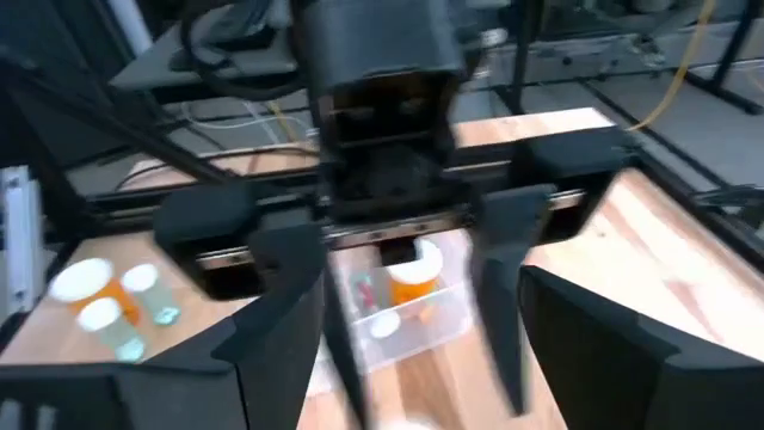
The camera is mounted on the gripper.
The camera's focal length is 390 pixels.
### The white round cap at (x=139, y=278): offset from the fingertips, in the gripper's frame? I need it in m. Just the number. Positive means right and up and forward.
[-0.232, -0.115, 0.199]

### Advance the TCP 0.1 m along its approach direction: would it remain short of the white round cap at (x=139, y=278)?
Yes

